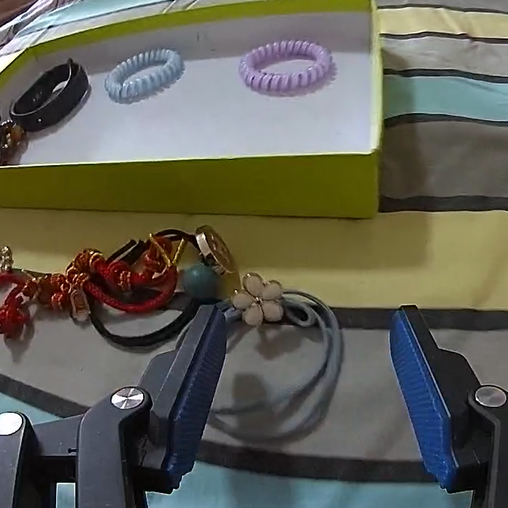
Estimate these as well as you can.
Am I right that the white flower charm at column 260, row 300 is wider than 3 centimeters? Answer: No.
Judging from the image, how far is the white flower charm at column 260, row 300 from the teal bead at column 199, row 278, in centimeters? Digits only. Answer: 2.4
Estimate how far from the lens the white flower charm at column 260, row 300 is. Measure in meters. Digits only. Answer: 0.135
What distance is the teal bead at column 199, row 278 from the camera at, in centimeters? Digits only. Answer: 14.3
